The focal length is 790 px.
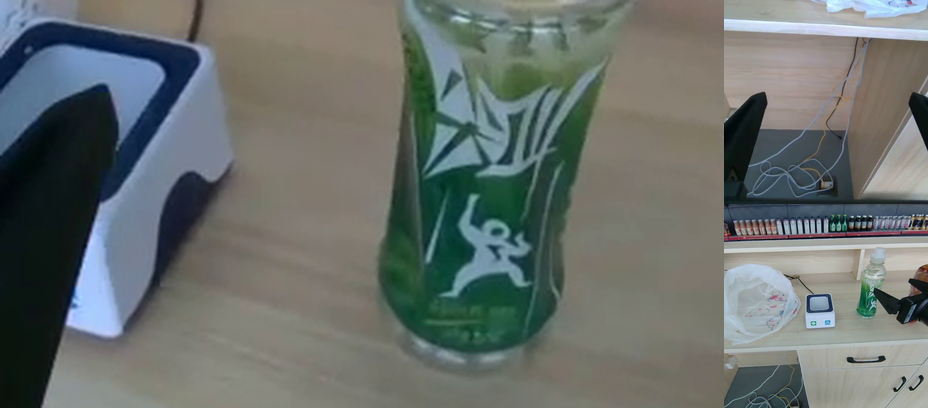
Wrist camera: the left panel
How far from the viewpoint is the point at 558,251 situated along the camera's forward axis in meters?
0.277

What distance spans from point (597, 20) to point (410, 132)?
2.65 inches

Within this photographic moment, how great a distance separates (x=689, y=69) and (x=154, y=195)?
0.304 m

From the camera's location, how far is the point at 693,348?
1.037 feet

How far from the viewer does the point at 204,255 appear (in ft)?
1.164

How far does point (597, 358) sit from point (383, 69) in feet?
0.678

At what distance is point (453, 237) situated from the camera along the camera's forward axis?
25.4 centimetres

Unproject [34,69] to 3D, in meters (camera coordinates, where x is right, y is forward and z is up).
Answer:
(-0.140, 0.340, 0.058)

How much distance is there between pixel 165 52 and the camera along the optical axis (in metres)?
0.340

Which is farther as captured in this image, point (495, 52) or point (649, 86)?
point (649, 86)

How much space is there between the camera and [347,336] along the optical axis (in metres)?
0.324

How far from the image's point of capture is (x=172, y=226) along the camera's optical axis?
1.107 ft

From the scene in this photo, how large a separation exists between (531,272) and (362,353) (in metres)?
0.085

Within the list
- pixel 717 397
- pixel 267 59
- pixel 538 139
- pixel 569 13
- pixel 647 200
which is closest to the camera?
pixel 569 13

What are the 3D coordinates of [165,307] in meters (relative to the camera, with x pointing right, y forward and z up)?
(-0.081, 0.336, -0.042)

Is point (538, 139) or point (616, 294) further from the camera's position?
point (616, 294)

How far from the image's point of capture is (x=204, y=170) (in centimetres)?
35.6

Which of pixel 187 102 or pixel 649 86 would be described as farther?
pixel 649 86

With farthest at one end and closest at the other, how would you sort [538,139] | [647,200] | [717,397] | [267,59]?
1. [267,59]
2. [647,200]
3. [717,397]
4. [538,139]

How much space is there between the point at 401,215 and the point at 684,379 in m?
0.131

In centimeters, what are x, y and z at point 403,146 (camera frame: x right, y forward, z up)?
(1.3, 25.2, 1.8)

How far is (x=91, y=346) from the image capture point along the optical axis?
0.324 m

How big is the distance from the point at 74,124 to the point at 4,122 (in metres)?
0.239
